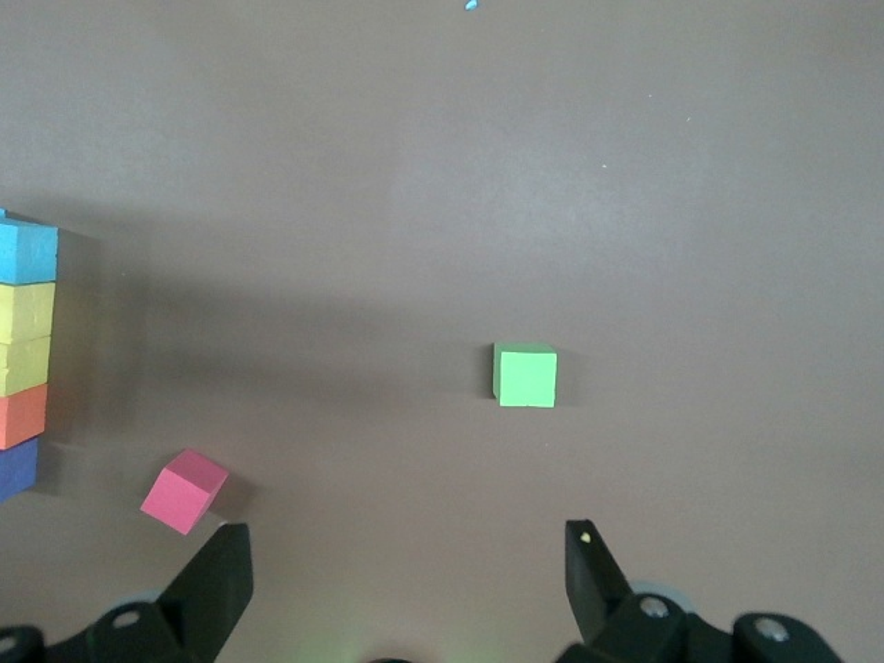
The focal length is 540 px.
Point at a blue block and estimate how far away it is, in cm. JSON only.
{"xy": [29, 245], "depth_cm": 56.8}
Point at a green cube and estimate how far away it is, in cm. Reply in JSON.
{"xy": [522, 365], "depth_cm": 56.7}
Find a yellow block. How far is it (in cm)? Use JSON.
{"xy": [25, 304], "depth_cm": 57.4}
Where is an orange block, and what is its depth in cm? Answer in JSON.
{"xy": [22, 410], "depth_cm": 60.2}
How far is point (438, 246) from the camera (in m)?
0.605
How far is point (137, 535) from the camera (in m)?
0.666
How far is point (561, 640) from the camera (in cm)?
68.5
